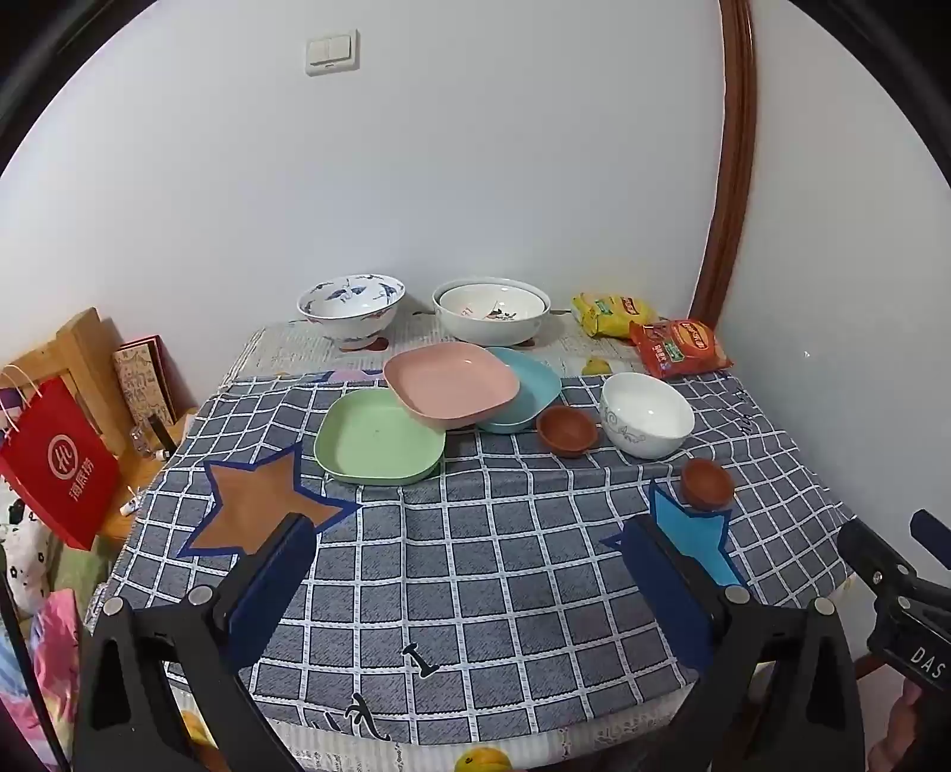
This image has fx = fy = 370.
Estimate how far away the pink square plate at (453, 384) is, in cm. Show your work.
Actual size ≈ 13.7 cm
Edge pixels: (399, 398), (509, 367)
Size in pixels = √((509 − 399)² + (398 − 367)²) = 114 px
Distance from the camera = focal length × actual size / size in pixels = 370 × 13.7 / 114 = 44.5 cm
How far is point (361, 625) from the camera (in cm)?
25.0
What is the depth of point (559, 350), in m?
0.588
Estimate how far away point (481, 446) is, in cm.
41.1
